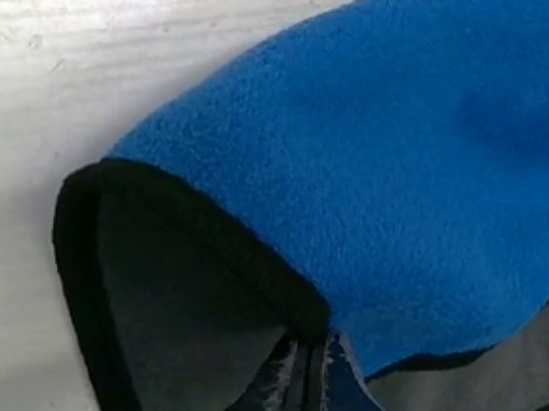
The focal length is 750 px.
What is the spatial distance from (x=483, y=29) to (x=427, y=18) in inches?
0.65

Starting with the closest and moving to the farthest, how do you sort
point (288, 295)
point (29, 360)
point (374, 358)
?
point (288, 295)
point (374, 358)
point (29, 360)

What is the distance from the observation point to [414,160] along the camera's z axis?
6.96 inches

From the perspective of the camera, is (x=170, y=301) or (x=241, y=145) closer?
(x=241, y=145)

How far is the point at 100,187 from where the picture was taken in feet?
0.597

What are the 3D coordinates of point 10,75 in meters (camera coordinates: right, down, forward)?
(-0.064, -0.032, 0.189)

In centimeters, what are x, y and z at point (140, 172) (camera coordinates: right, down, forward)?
(-2.9, -0.7, 16.6)

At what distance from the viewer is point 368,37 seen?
179mm

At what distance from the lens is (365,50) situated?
0.177 metres

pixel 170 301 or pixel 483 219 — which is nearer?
pixel 483 219

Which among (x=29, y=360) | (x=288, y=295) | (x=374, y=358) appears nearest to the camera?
(x=288, y=295)

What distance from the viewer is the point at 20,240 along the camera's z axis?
193 mm

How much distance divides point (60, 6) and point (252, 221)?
3.13 inches

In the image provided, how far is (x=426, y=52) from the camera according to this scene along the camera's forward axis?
0.600ft

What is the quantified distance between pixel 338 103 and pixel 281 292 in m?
0.049

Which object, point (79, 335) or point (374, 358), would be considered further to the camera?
point (79, 335)

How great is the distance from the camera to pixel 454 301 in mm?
173

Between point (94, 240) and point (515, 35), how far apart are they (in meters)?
0.123

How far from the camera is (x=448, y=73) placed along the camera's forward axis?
185 mm

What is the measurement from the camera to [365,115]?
173 millimetres

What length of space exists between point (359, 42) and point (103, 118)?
0.070 metres

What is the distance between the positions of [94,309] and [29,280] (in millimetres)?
17

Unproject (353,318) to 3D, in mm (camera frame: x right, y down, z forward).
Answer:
(18, 25, 162)
